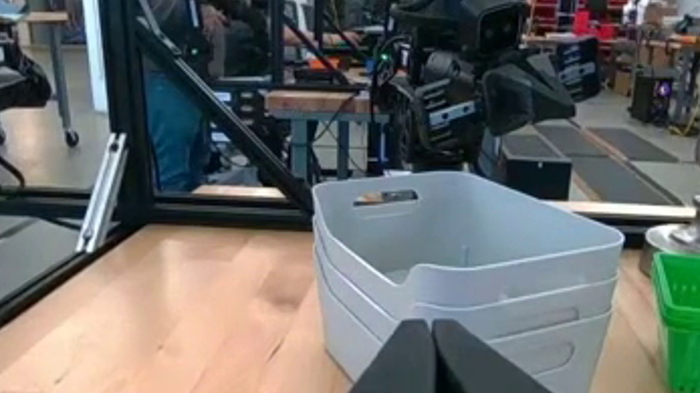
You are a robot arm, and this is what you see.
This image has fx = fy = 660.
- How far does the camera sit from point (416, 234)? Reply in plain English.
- Measured from the camera, point (416, 234) is 0.546 m away.
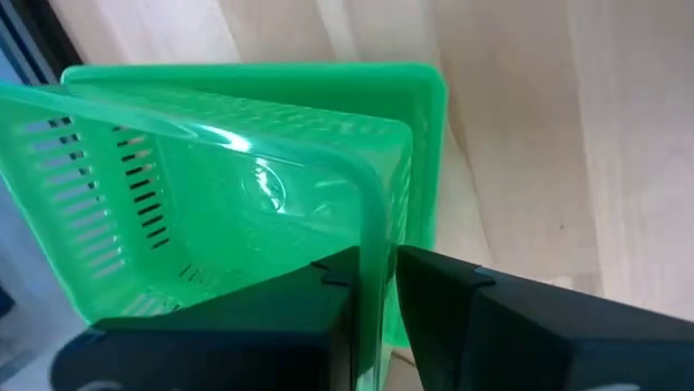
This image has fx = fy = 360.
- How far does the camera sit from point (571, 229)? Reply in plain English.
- Measured from the camera, point (571, 229) is 0.180 m away.
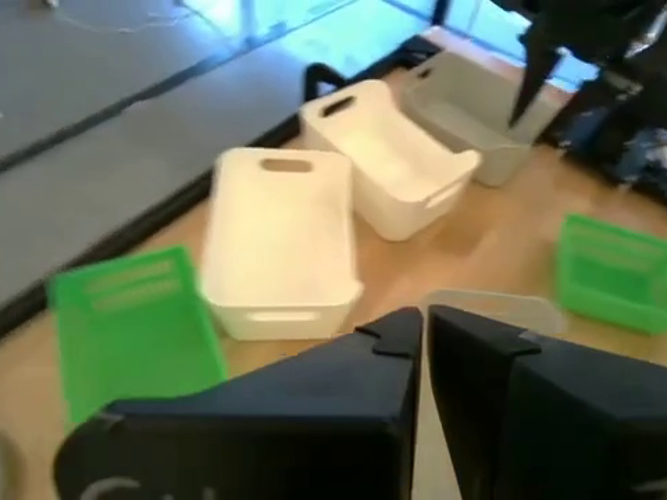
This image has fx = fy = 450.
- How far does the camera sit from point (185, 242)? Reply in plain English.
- Measured from the camera, point (185, 242) is 0.530 m away.
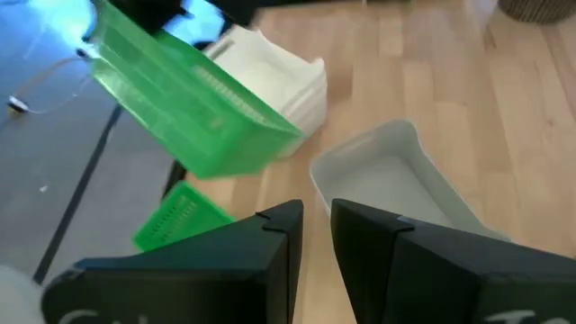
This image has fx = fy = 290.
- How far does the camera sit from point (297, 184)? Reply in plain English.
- Measured from the camera, point (297, 184) is 0.492 m away.
